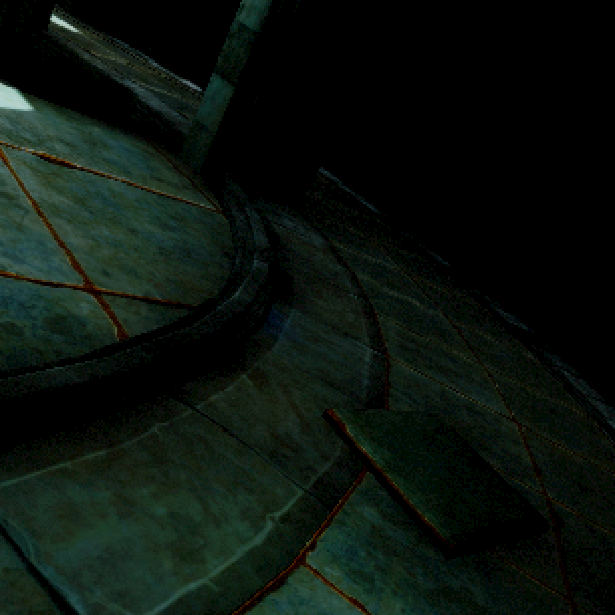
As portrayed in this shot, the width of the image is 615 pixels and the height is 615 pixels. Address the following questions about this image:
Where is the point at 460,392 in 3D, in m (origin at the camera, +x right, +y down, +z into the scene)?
(0.93, 0.53, 3.85)

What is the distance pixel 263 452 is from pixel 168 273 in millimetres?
1500

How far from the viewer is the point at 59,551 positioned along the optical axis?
142cm

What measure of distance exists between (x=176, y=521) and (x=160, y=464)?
0.75 ft

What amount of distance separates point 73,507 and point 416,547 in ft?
3.77

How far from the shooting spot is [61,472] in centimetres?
165

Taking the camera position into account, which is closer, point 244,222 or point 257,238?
point 257,238

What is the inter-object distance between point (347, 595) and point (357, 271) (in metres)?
3.70

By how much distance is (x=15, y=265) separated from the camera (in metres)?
2.69

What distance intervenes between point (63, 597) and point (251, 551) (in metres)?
0.54

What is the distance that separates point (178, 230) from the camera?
4.11 meters

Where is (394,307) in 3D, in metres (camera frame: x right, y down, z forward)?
(0.65, 0.02, 4.82)

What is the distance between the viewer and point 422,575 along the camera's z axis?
1.98 m

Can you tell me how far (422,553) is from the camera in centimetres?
209

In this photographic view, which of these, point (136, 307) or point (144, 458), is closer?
point (144, 458)

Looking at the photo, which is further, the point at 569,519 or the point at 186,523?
the point at 569,519

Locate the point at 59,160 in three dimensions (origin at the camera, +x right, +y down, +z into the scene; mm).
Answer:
(-1499, -858, 4175)

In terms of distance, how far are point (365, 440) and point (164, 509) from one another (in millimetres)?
1019

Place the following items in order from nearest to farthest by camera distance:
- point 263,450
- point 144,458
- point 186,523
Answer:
point 186,523 < point 144,458 < point 263,450

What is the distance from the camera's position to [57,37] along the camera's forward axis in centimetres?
781

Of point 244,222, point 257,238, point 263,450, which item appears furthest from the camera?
point 244,222

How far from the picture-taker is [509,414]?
12.9 ft

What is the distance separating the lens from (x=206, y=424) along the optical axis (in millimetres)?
2180
